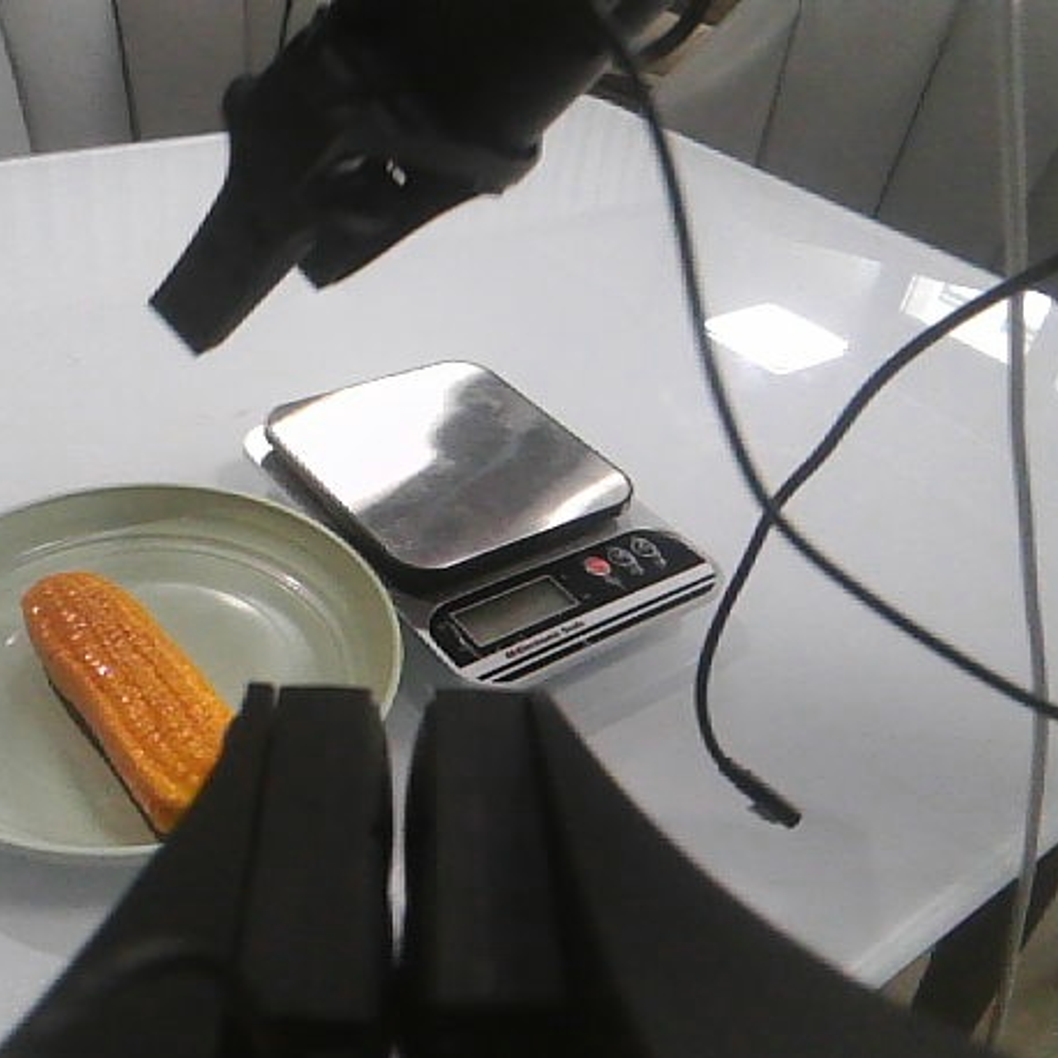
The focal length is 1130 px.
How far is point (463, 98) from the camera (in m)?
0.28
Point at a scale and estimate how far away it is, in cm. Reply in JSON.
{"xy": [509, 544], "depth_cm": 48.6}
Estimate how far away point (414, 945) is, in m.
0.08
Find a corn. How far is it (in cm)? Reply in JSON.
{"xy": [155, 717], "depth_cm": 37.8}
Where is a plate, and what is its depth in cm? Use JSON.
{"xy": [264, 594], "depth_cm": 48.7}
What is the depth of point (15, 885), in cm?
37.3
